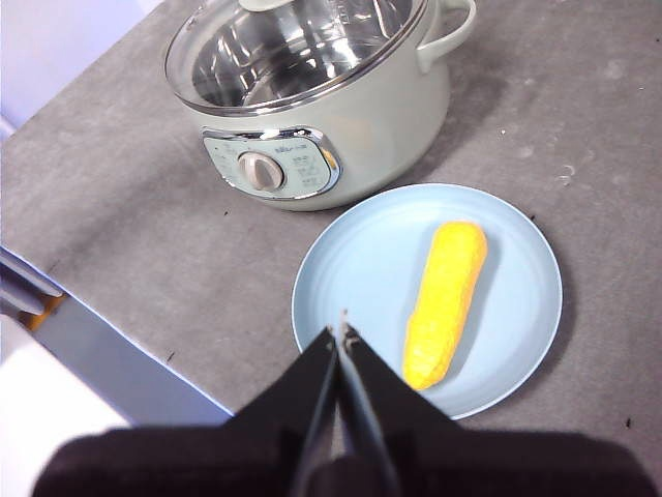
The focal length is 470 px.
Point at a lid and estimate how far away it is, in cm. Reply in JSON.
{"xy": [300, 51], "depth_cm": 50.2}
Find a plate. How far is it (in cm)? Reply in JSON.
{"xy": [331, 258], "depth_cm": 40.5}
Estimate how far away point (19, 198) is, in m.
0.625
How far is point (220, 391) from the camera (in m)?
0.377
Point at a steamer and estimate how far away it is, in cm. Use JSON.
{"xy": [353, 114], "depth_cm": 35.5}
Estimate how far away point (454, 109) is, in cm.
48.4
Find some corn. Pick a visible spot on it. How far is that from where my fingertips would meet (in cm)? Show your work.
Where the fingertips would meet: at (338, 337), depth ≈ 13.4 cm
Corn: at (444, 299), depth ≈ 32.6 cm
Forward = object depth − fingertip depth = 32.6 − 13.4 = 19.2 cm
Right of the fingertips ≈ 7.3 cm
Down from the fingertips ≈ 1.1 cm
Straight-line distance = √(forward² + right² + down²) = √(19.2² + 7.3² + 1.1²) = 20.6 cm
